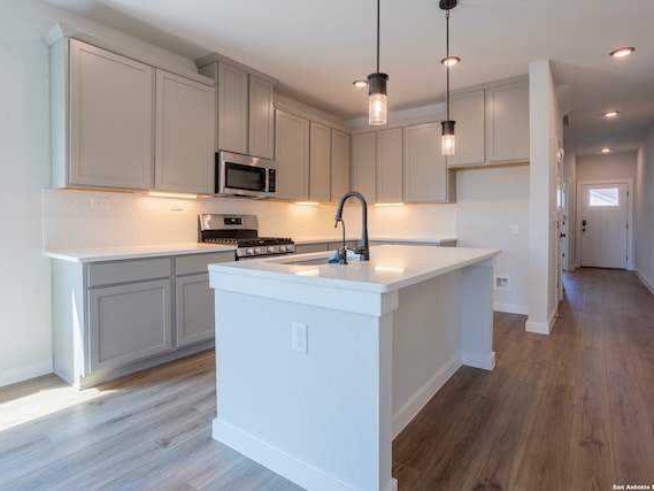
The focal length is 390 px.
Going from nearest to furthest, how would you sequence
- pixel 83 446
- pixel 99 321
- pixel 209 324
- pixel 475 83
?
pixel 83 446 → pixel 99 321 → pixel 209 324 → pixel 475 83

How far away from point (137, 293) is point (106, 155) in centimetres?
104

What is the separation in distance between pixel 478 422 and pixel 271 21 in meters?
3.08

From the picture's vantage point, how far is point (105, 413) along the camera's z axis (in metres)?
2.28

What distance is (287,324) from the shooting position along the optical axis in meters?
1.65

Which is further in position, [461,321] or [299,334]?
[461,321]

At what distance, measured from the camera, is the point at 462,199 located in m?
4.85

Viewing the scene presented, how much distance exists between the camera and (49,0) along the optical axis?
110 inches

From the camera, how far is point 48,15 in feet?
9.38

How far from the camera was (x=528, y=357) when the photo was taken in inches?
121

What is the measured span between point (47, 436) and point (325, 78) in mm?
3719

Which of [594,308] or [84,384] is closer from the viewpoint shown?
[84,384]

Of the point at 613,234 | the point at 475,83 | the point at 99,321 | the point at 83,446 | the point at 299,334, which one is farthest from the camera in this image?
the point at 613,234

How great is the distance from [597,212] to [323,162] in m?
7.13

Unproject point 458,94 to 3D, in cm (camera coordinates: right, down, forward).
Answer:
(151, -172, 435)

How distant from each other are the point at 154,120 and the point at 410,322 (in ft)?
8.39

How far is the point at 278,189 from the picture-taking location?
14.3ft

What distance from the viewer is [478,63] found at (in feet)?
11.9

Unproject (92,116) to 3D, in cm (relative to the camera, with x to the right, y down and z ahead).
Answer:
(-166, -91, 282)

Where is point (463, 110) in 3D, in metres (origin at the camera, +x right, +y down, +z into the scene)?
(1.56, -1.53, 4.33)

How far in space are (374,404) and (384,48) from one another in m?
3.03

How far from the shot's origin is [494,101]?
4126mm

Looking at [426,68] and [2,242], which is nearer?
[2,242]
